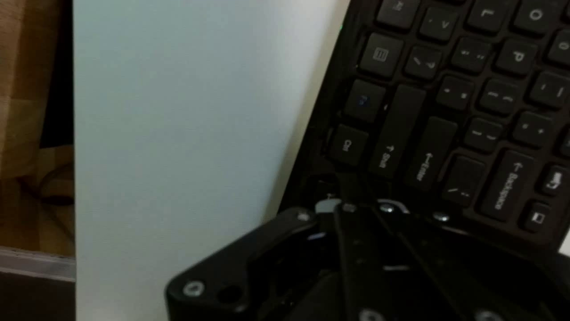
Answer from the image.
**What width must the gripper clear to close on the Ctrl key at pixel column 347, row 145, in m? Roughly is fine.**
0.02 metres or so.

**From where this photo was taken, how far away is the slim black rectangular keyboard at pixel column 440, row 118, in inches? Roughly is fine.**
About 6 inches from the camera.

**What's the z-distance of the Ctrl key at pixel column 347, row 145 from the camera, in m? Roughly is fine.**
Around 0.17 metres.

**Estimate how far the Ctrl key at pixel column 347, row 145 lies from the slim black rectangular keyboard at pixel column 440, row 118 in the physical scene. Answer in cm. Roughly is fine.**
Roughly 5 centimetres.

